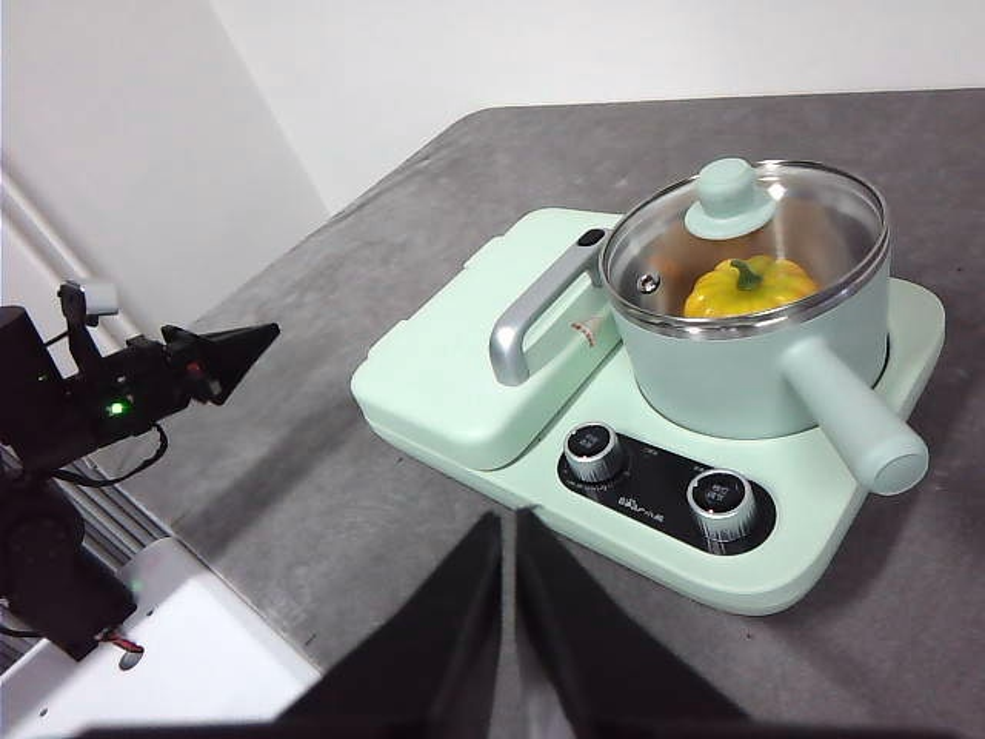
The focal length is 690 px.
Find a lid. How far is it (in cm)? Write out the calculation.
Position in the image: (781, 239)
Edge pixels: (604, 248), (887, 248)
Apparent span = 887 - 604 = 283 px
Real span ≈ 15.4 cm
Depth = focal length × real span / apparent span = 690 × 15.4 / 283 = 37.5 cm
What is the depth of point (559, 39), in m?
0.948
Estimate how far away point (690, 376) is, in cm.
38.8
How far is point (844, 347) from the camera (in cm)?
36.4
